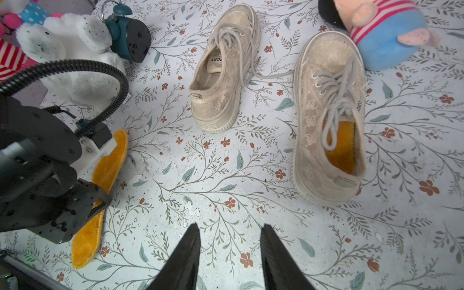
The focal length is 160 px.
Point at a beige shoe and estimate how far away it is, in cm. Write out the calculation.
Pixel: (329, 79)
Opposite edges: (327, 205), (332, 31)
Size in pixels = sqrt((332 - 327)^2 + (205 - 31)^2) = 174 px
Real size: about 24.0 cm
Distance = focal length * real size / size in pixels = 160 * 24.0 / 174 = 22.1 cm
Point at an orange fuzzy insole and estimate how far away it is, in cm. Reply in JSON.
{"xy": [86, 242], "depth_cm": 27.7}
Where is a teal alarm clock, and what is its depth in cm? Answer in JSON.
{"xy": [131, 35], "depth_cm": 35.9}
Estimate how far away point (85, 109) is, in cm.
40.9
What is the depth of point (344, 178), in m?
0.156
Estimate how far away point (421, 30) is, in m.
0.199
